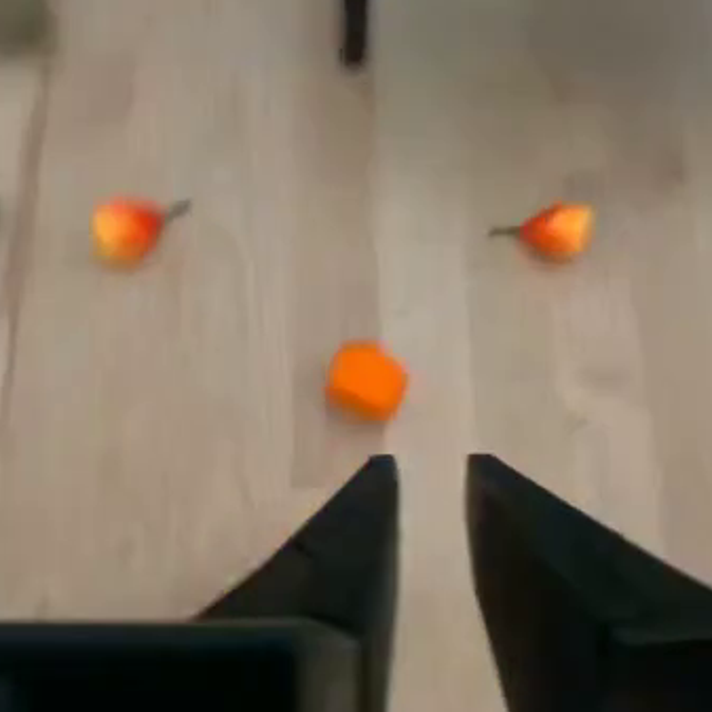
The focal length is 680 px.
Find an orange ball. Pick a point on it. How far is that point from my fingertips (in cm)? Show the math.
Where the fingertips would meet: at (428, 481), depth ≈ 10.9 cm
Orange ball: at (364, 379), depth ≈ 32.1 cm
Ahead = object depth - fingertip depth = 32.1 - 10.9 = 21.2 cm
Right of the fingertips ≈ -0.9 cm
Down from the fingertips ≈ -1.2 cm
Straight-line distance = √(ahead² + right² + down²) = √(21.2² + (-0.9)² + (-1.2)²) = 21.3 cm
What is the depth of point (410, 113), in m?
0.40
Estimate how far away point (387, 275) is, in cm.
37.2
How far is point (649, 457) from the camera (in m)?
0.35
